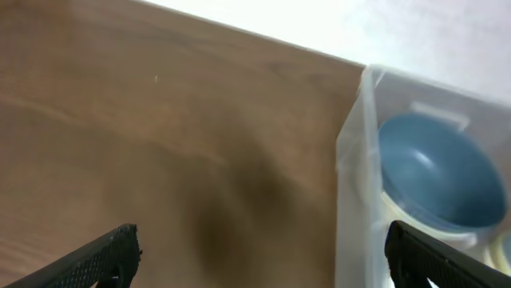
1. L/R offset to the container at x=394, y=93 from the tips? Reply in plain English.
19.9 cm right or so.
2. Looking at this frame, how far are the fingertips from the light blue cup at x=442, y=183? Reply in plain English.
About 38.5 cm from the light blue cup at x=442, y=183.
3. What depth would a depth sensor at the camera report for the container at x=394, y=93? Reply in plain English.
I'd estimate 37.3 cm.
